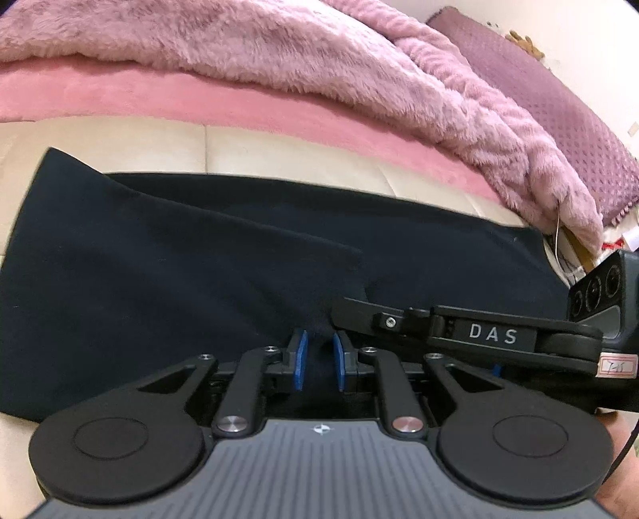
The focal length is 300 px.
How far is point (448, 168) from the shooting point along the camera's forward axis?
1.491ft

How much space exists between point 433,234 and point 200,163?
22.1 cm

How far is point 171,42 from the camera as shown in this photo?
0.697ft

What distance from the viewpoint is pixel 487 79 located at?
1.31m

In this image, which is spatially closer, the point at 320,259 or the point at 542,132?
the point at 320,259

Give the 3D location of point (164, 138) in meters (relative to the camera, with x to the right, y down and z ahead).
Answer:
(-0.134, -0.108, 0.211)

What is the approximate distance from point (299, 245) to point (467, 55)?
2074mm

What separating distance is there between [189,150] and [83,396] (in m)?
0.20

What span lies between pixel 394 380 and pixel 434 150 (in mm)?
469

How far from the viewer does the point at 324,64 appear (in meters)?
0.30

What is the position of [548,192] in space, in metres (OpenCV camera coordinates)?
(0.466, -0.150, 0.464)

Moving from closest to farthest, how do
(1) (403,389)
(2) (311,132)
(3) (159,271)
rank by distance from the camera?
(1) (403,389) < (3) (159,271) < (2) (311,132)

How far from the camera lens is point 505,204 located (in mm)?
534

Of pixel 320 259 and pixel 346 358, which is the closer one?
pixel 346 358

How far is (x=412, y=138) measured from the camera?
0.42 m

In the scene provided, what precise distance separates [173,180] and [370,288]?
15.9 centimetres

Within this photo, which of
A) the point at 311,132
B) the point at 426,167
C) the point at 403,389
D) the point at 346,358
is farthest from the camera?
the point at 426,167

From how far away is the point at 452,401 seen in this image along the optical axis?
2.61 inches

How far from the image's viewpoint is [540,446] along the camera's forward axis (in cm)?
4.1

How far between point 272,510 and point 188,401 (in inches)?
1.58

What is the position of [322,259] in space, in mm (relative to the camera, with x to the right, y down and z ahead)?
(1, -4, 206)

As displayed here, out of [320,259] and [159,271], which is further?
[320,259]

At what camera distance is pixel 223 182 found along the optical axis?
200 millimetres
